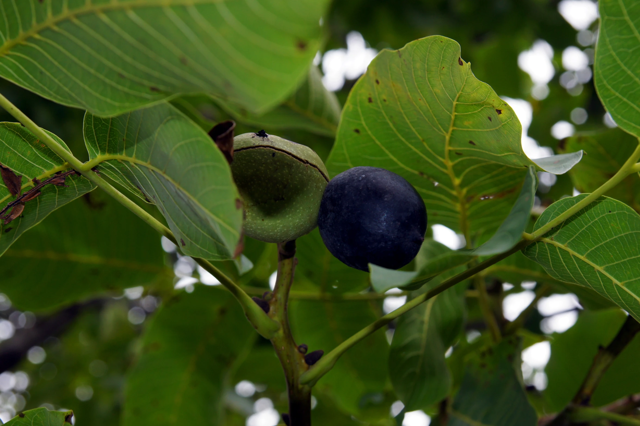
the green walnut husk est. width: 4.6 centimeters
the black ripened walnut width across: 4.4 centimeters
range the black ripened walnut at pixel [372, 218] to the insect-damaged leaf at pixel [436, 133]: 4.8 centimeters
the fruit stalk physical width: 0.9 centimeters
